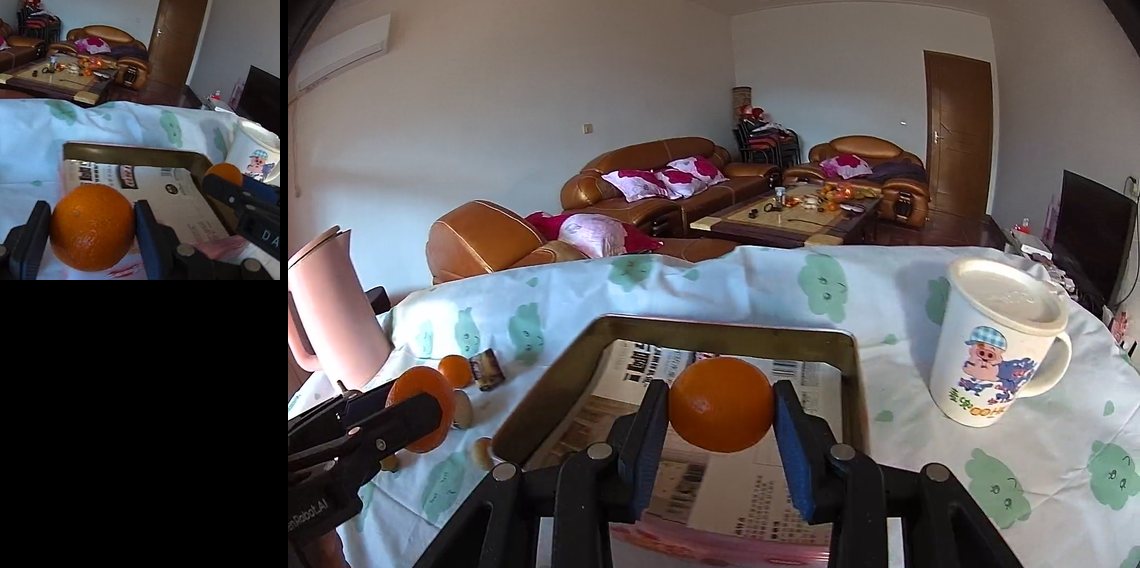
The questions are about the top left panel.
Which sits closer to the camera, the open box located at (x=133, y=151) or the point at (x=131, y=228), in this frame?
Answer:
I'd say the point at (x=131, y=228).
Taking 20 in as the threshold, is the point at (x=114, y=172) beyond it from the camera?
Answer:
no
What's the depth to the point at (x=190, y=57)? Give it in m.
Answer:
4.32 m.
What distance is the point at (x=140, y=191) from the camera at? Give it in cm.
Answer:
About 28 cm from the camera.
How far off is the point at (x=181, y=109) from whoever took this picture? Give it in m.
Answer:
I'd say 0.42 m.
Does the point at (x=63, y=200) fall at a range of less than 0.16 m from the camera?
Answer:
yes
